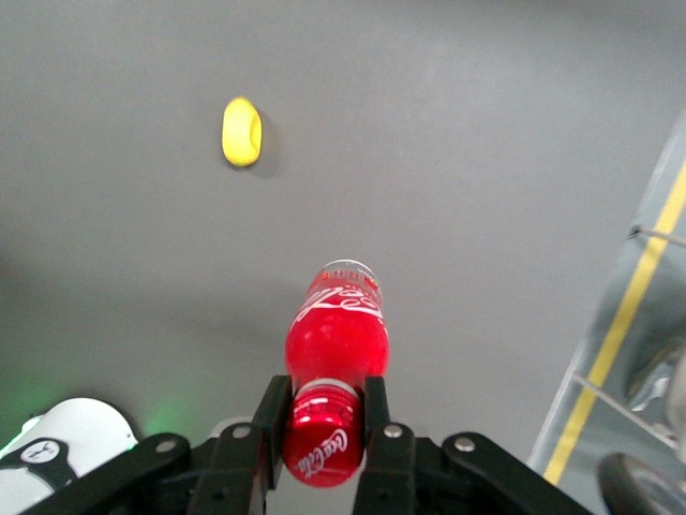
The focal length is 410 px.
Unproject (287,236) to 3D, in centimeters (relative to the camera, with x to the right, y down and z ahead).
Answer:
(-8.7, -3.1, 60.1)

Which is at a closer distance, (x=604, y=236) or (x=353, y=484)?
(x=604, y=236)

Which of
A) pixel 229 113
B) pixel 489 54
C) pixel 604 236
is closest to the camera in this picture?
pixel 229 113

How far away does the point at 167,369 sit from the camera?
636mm

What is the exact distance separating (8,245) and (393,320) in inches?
22.82

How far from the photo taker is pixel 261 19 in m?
0.550

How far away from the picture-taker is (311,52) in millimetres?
557

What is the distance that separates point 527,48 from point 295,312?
0.494 m

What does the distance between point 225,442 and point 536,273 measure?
1.959 feet

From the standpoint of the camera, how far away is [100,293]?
0.614 m

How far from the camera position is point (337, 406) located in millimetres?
127

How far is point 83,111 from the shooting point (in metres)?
0.568

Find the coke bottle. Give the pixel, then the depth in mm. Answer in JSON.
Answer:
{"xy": [334, 333], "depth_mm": 172}

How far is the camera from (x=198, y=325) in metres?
0.624

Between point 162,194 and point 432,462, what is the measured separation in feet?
1.909

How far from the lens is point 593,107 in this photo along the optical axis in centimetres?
57.3

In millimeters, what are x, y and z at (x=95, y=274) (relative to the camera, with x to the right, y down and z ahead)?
(-374, 24, 609)

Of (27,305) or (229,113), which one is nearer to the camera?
(229,113)
